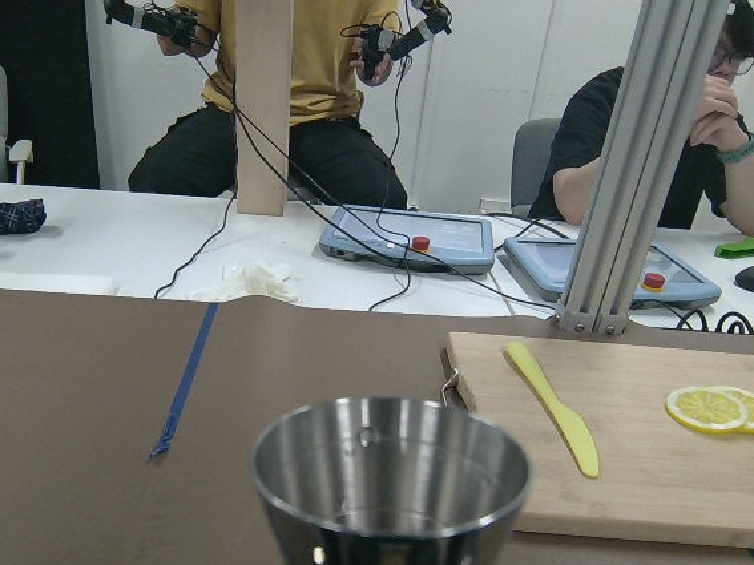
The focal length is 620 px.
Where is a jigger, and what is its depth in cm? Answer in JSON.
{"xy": [398, 537], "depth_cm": 17.4}
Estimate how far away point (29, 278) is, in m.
0.883
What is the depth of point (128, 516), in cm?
38.9
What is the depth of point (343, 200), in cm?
141.7
